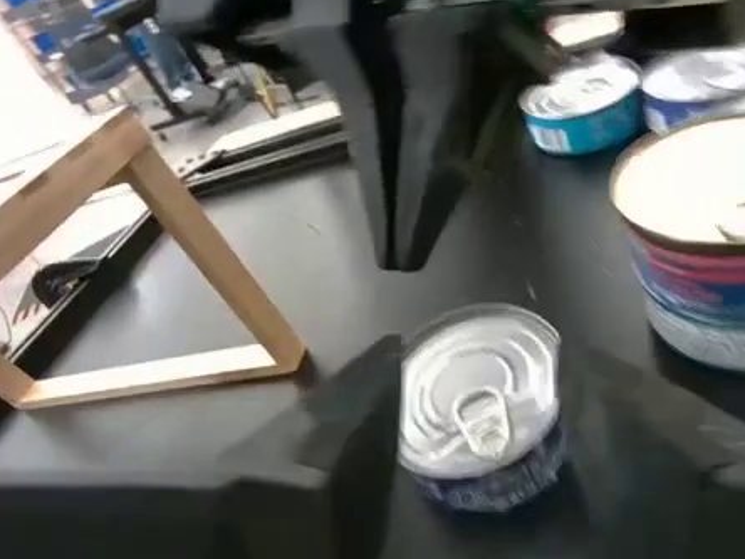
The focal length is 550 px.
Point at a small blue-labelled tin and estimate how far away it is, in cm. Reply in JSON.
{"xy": [477, 395], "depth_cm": 20.5}
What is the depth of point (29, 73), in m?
4.634
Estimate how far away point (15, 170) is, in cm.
21.5
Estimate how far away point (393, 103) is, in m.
0.170
